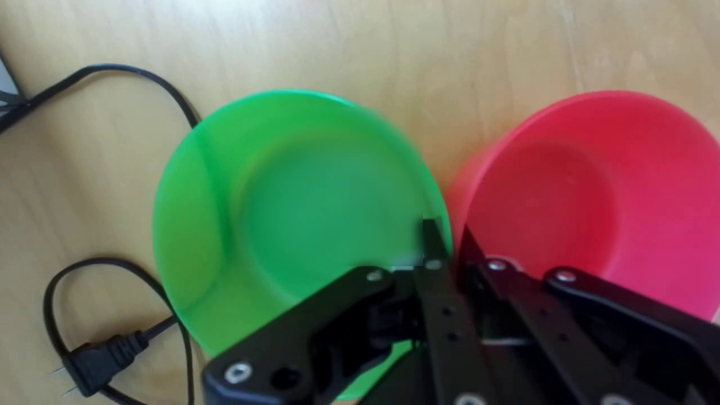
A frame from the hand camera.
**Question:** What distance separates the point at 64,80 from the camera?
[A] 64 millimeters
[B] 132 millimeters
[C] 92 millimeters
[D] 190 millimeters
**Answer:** D

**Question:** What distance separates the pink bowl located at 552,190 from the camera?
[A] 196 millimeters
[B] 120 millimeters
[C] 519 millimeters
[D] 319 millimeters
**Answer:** A

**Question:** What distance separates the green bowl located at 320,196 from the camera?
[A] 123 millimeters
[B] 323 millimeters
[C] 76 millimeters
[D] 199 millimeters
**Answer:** D

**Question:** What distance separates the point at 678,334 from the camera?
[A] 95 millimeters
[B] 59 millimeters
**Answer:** A

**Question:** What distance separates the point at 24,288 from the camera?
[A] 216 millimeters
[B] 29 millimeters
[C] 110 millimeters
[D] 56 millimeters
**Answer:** A

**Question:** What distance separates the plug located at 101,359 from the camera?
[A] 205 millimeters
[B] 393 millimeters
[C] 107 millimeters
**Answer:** A

